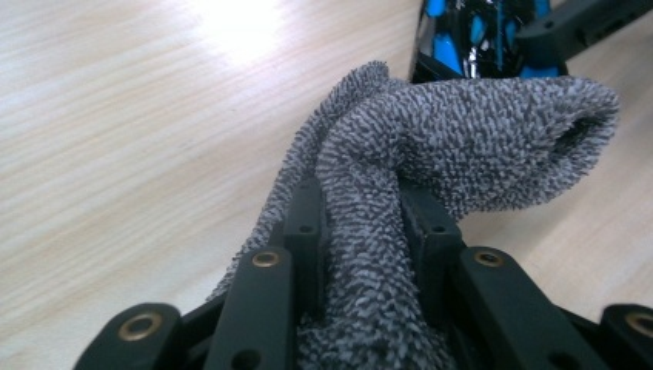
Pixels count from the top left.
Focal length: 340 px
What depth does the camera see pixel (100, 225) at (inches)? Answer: 5.2 in
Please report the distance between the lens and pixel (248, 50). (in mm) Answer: 185 mm
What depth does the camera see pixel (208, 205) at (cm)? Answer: 13.9 cm
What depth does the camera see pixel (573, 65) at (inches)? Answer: 7.3 in
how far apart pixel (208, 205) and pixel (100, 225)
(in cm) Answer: 4.3 cm
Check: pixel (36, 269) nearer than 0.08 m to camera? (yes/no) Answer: no
